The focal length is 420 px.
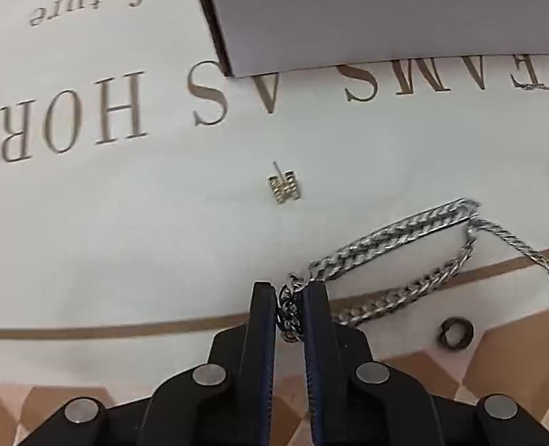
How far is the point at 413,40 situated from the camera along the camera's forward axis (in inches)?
5.52

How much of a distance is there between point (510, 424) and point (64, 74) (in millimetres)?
200

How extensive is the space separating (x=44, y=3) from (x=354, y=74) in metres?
0.161

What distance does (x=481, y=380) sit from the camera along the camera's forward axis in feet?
0.455

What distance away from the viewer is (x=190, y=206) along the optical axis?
0.151 metres

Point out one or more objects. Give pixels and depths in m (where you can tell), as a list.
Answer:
- cloth-covered bench (67, 240): 0.151 m
- small gold earring (284, 187): 0.151 m
- heavy silver curb chain (418, 260)
- open white cardboard box (425, 11): 0.120 m

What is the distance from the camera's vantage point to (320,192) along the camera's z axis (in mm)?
150

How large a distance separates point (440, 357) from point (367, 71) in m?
0.115

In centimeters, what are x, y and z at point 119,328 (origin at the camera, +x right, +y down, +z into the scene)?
(-5.8, 4.1, 14.6)

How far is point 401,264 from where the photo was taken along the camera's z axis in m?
0.146

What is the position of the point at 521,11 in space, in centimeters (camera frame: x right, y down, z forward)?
(9.2, -7.6, 11.8)

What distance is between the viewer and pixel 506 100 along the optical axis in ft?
0.500

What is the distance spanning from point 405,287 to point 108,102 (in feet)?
0.454

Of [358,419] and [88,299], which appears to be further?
[88,299]

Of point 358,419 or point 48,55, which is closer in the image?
point 358,419

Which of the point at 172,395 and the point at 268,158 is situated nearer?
the point at 172,395

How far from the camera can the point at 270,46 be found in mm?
136

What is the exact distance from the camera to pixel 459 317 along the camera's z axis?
5.58 inches
